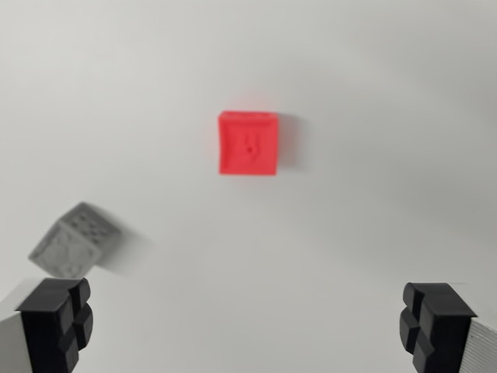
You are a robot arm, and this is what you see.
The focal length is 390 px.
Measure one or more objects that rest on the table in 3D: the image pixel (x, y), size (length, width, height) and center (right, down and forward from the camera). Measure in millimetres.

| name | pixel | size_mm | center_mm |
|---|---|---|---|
| gray cube | [81, 237] | [60, 57, 48] | [-176, 60, 414] |

